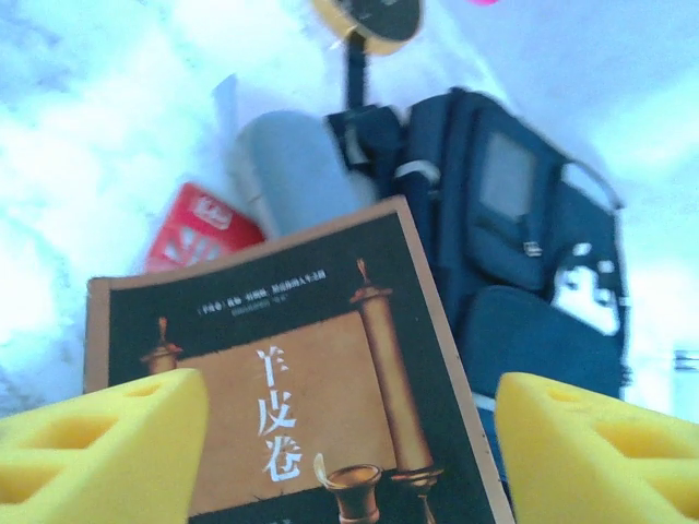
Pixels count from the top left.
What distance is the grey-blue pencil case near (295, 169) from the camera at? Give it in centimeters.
About 28.6 cm.
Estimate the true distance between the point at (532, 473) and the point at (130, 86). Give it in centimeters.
About 30.0 cm.
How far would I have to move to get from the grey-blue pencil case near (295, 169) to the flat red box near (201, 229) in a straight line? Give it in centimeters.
About 7.3 cm.
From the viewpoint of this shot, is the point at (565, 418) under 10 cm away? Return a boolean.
True
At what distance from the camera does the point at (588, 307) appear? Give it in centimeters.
About 45.0 cm.
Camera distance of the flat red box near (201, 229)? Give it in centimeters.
About 27.6 cm.
